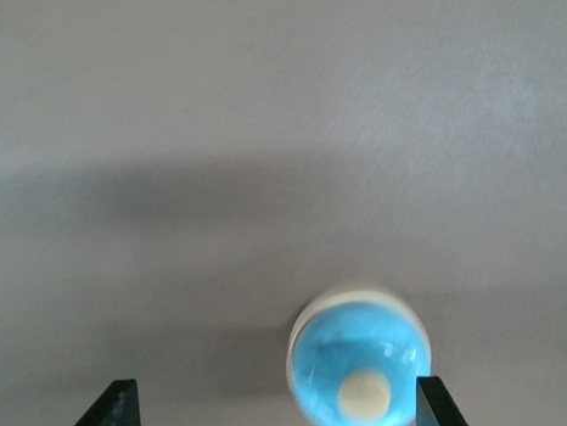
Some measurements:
**The blue bell at column 357, row 375 and the surface at column 379, row 156: which one is nearer to the camera?
Options: the blue bell at column 357, row 375 | the surface at column 379, row 156**
the blue bell at column 357, row 375

**The surface at column 117, row 325 and the surface at column 302, row 399: which one is nearer to the camera?
Options: the surface at column 117, row 325 | the surface at column 302, row 399**
the surface at column 302, row 399

**Give an estimate of the distance between the surface at column 66, row 209 and the blue bell at column 357, row 375.
Options: 71mm | 149mm**
149mm

**what is distance of the surface at column 258, row 384 to the camera
Options: 62mm | 118mm | 430mm | 225mm**
225mm

